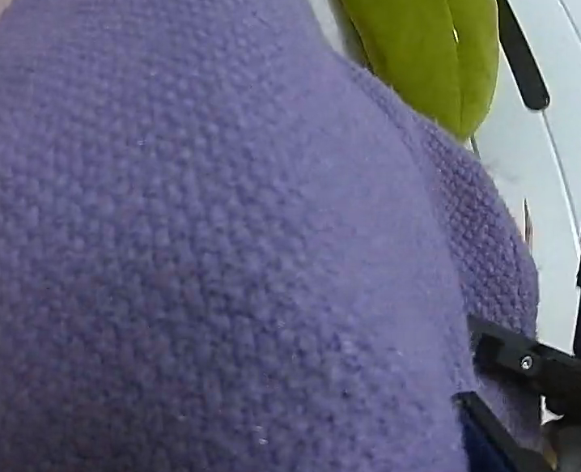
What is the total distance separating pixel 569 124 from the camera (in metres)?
0.845

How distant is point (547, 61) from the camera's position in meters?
0.880

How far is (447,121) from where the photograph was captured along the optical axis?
2.292ft

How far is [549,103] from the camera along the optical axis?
0.871 metres

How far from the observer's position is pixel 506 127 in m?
0.915

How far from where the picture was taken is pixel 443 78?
665mm

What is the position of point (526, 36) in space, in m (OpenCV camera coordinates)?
(0.512, -0.420, 0.911)

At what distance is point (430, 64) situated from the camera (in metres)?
0.659

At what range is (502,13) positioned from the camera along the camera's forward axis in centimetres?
94.6

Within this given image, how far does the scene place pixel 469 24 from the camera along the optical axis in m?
0.650
